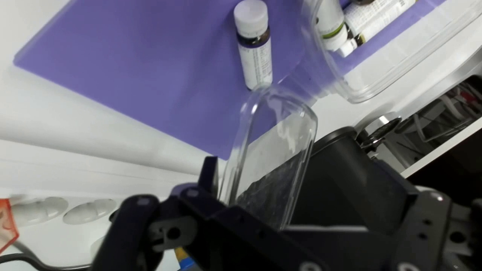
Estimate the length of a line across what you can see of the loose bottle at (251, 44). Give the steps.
Real span: about 2.3 cm
Endpoints: (238, 46), (270, 42)
Apparent span = sqrt((270 - 238)^2 + (46 - 42)^2) = 32 px
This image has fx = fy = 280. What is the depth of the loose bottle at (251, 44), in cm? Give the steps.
Distance from the camera = focal length * real span / apparent span = 280 * 2.3 / 32 = 20.1 cm
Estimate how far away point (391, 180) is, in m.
0.14
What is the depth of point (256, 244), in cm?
8.1
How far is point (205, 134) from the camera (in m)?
0.30
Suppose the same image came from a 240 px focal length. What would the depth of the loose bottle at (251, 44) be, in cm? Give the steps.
Distance from the camera = focal length * real span / apparent span = 240 * 2.3 / 32 = 17.2 cm
